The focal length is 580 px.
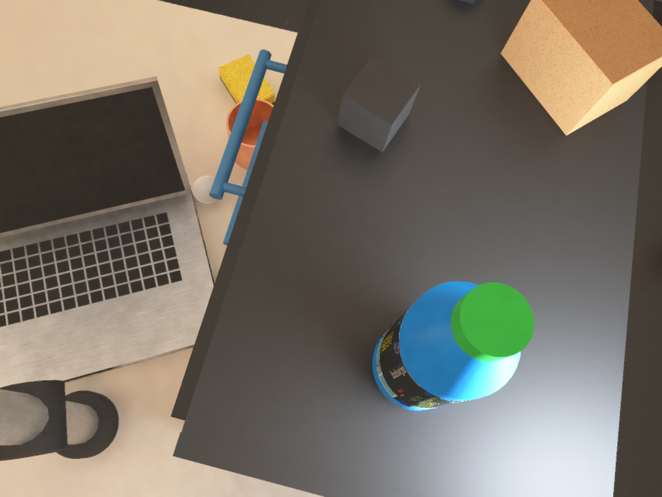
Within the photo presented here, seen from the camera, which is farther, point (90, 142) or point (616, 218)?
point (90, 142)

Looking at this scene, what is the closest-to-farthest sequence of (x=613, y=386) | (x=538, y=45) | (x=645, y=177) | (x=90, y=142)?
(x=613, y=386), (x=538, y=45), (x=90, y=142), (x=645, y=177)

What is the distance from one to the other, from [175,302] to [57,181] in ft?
0.763

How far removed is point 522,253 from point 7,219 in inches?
28.95

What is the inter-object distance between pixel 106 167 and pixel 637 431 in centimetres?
140.5

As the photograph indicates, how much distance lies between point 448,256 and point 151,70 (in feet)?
2.491

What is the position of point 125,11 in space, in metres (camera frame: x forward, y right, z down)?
(1.008, -0.357, -0.411)

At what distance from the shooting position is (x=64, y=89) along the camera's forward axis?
37.45 inches

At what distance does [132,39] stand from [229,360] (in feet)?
2.661

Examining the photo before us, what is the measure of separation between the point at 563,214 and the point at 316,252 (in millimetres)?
176

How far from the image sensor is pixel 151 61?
981mm

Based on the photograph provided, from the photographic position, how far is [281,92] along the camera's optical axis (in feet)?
1.441

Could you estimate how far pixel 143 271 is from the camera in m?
0.854

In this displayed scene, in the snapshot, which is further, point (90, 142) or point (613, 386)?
point (90, 142)

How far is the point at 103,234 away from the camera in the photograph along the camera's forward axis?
2.843ft

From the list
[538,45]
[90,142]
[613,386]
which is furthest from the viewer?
[90,142]

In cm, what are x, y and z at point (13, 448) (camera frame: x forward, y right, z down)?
(57.9, -31.6, 19.9)

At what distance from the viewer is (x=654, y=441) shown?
58.01 inches

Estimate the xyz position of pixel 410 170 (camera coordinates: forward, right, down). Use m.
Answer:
(0.410, 0.056, -0.055)

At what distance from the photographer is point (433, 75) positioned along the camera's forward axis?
437 millimetres

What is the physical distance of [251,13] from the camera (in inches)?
70.14

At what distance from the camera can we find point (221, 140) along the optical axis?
0.946 metres

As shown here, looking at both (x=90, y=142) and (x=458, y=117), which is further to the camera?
(x=90, y=142)
